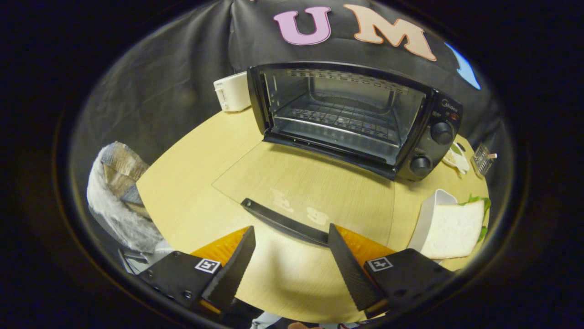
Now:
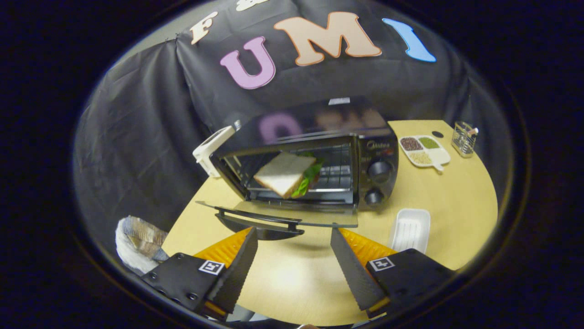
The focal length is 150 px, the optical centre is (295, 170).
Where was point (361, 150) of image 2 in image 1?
[434, 104]
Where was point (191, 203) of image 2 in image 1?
[188, 135]
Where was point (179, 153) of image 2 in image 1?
[195, 86]
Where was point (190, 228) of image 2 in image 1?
[177, 162]
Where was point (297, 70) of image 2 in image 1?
[352, 42]
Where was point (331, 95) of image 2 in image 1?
hidden
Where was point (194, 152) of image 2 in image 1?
[215, 82]
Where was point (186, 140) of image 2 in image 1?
[207, 75]
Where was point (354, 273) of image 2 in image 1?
on the gripper
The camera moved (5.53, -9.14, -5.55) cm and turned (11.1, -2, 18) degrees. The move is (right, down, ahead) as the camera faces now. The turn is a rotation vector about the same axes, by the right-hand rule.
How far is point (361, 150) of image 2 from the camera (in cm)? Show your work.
In image 1: (434, 104)
Lens distortion: too large to triangulate
Estimated depth ≈ 17.4 cm
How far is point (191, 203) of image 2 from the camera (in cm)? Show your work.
In image 1: (188, 135)
Lens distortion: too large to triangulate
Estimated depth ≈ 50.9 cm
